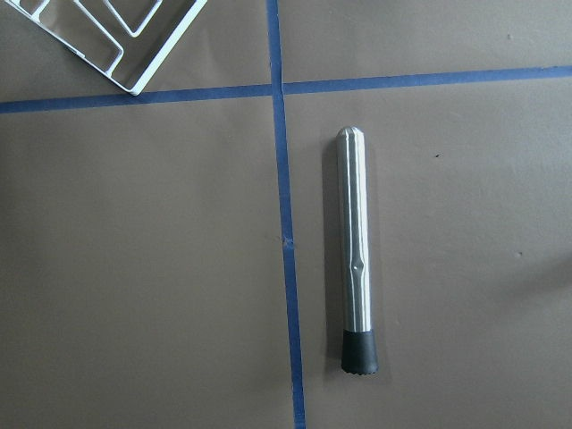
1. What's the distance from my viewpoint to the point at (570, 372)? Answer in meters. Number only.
0.375
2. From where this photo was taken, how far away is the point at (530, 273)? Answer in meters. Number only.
0.371
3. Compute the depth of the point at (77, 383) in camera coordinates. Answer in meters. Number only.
0.367
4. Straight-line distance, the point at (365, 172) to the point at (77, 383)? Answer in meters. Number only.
0.316
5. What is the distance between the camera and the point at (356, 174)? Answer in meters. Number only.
0.352
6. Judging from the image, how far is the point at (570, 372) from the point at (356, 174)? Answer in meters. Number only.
0.267
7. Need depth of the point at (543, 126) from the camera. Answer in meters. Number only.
0.366
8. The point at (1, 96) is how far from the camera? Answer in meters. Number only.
0.357
